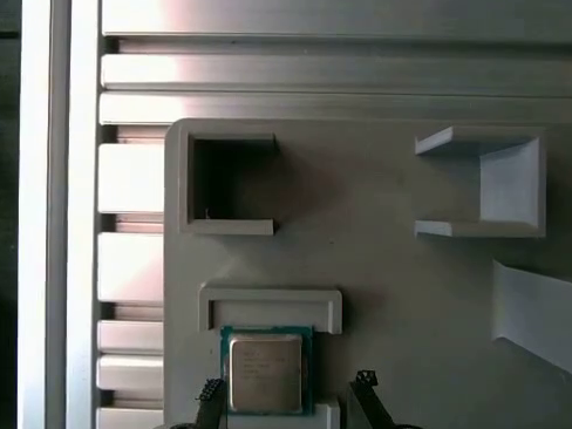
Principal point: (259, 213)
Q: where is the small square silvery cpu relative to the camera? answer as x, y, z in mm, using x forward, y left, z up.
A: (186, -2, -60)
